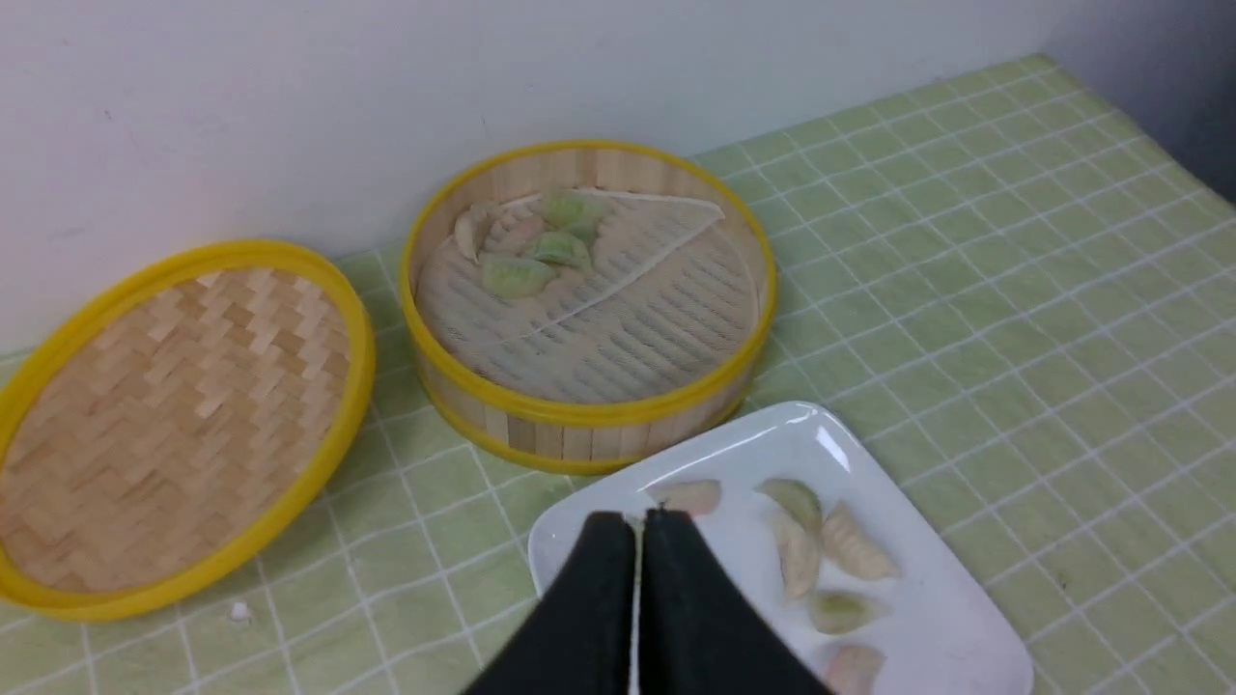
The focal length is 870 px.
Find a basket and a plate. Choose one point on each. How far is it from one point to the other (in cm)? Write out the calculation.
Basket: at (573, 435), depth ≈ 53.9 cm
Plate: at (950, 645), depth ≈ 50.9 cm
Offset in the image plane ≈ 25.1 cm
Depth offset = 53.9 − 50.9 = 3.0 cm
Straight-line distance = √(offset in the image plane² + depth offset²) = √(25.1² + 3.0²) = 25.3 cm
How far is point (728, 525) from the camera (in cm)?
55.1
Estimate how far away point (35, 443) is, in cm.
56.1
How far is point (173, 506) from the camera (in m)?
0.52
